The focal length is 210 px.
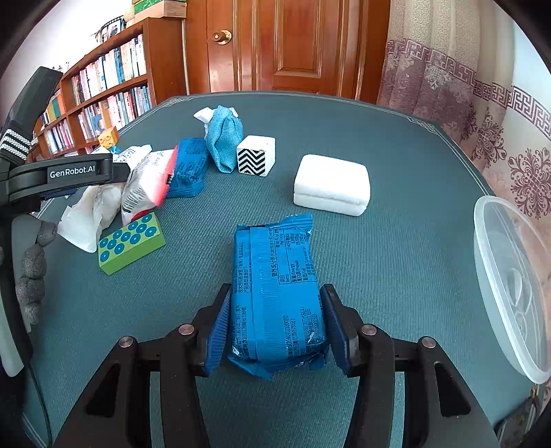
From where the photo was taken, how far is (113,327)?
10.3cm

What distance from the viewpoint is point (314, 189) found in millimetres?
158

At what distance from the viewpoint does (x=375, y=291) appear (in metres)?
0.126

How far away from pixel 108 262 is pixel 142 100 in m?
0.967

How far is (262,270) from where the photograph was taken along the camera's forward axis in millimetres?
113

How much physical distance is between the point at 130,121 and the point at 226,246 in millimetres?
1087

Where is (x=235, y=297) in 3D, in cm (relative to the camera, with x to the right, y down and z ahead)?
(-2.1, 3.3, 10.4)

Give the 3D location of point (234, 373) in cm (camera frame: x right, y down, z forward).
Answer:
(-2.3, 7.6, 9.5)

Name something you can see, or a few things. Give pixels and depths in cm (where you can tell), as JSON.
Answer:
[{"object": "soft white folded block", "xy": [331, 190], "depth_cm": 15.6}, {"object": "clear plastic container", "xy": [510, 276]}, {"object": "blue foil snack pack", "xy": [277, 293], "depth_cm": 10.4}, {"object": "ribbed teal desk", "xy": [396, 269], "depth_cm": 13.6}]

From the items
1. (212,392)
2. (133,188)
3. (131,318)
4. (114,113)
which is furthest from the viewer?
(114,113)

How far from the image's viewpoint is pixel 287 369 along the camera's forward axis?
0.097 metres

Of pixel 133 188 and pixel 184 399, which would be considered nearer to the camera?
pixel 184 399

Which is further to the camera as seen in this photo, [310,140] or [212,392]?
[310,140]

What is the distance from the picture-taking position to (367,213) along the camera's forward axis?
173 millimetres

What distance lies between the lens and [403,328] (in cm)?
10.7

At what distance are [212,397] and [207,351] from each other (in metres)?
0.049

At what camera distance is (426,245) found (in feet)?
0.490

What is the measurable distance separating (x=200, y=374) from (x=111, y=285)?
0.119 metres
